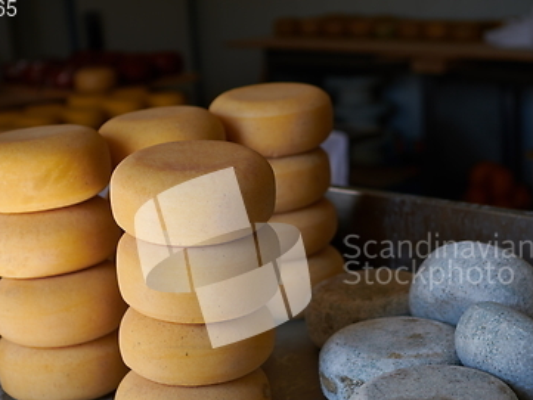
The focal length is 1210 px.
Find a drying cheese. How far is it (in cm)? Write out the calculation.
Position in the image: (192, 192)
Endpoints: (111, 197), (273, 186)
Size in pixels = √((273 - 111)² + (197 - 186)²) = 162 px
Physical size ≈ 21.6 cm
Depth = focal length × physical size / size in pixels = 1210 × 21.6 / 162 = 161.3 cm
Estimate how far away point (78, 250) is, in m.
1.842
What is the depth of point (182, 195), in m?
1.585
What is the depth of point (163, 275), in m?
1.633
